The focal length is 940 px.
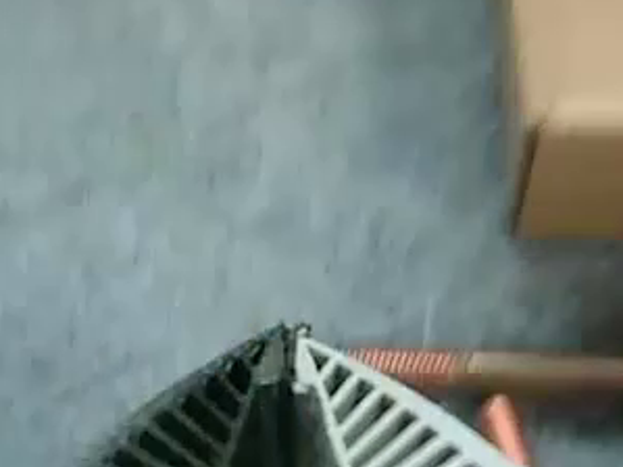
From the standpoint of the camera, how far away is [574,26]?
24.2 centimetres

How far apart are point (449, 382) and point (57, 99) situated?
131 millimetres

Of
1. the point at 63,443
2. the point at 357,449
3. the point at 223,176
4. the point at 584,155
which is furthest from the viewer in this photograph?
the point at 223,176

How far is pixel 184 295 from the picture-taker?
0.23 m

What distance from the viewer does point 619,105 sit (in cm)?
17.7

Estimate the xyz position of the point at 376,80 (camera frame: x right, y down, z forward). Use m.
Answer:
(0.017, -0.040, 0.245)

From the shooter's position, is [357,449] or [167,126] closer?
[357,449]

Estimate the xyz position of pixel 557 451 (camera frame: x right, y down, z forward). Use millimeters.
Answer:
(52, 46, 198)

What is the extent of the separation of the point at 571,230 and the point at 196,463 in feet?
0.45

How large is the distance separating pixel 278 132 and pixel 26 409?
0.295ft

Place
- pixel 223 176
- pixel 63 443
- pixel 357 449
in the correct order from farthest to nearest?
pixel 223 176, pixel 63 443, pixel 357 449

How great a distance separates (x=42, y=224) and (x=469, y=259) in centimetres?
10.7

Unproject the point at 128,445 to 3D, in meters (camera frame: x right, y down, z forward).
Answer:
(-0.020, 0.023, 0.105)

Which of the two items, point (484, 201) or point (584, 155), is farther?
point (484, 201)

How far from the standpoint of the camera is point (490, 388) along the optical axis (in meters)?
0.20

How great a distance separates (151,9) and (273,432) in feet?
0.57

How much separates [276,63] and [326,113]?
2.2 cm

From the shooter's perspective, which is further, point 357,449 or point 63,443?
point 63,443

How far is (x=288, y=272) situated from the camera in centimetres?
22.4

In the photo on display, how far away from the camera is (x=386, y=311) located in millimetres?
216

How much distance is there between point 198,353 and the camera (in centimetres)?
21.8

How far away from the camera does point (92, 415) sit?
21.5 centimetres

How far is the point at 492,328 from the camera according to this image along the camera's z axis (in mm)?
211
